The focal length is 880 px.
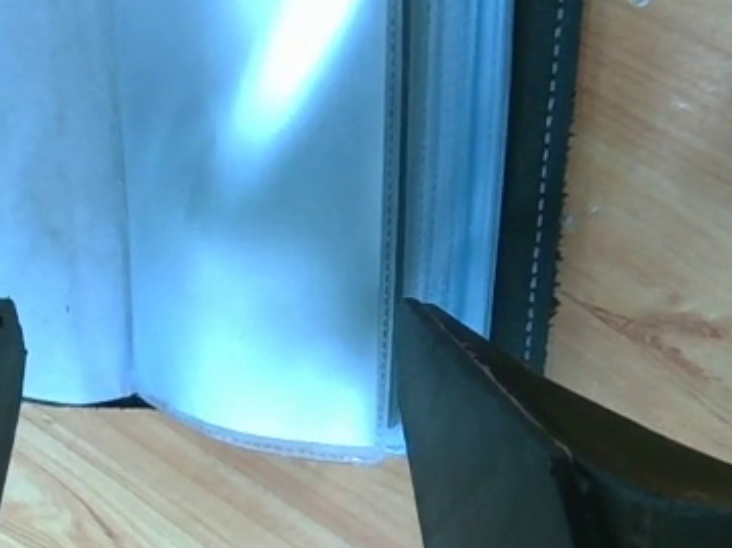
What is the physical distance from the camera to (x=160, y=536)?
211 mm

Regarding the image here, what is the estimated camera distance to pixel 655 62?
155 mm

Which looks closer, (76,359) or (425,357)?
(425,357)

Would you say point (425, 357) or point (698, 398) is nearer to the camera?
point (425, 357)

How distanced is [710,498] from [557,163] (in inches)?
3.65

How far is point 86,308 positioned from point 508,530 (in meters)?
0.112

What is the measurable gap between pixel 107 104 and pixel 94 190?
1.8cm

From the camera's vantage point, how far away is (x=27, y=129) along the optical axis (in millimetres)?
167

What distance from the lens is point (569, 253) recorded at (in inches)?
6.67

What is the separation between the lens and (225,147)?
15.4cm

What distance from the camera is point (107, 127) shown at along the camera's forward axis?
16.5 centimetres

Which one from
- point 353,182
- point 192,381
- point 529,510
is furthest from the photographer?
point 192,381

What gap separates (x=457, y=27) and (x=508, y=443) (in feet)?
0.244

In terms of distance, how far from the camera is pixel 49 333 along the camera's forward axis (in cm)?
18.2

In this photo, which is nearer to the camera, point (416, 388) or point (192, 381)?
point (416, 388)

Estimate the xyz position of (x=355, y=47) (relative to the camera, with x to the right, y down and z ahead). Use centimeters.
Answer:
(-0.2, -3.6, 14.1)

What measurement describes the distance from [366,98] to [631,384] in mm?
76

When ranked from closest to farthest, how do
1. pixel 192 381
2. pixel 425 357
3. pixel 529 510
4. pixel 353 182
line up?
pixel 529 510 → pixel 425 357 → pixel 353 182 → pixel 192 381

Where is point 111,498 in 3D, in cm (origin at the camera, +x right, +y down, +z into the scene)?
(-6.2, 5.5, 21.0)

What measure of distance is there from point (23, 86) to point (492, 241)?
0.311ft

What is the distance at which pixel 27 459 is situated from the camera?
210 millimetres

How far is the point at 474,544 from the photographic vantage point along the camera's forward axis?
109mm

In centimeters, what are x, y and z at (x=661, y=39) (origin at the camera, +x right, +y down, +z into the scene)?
(4.8, -3.9, 15.3)
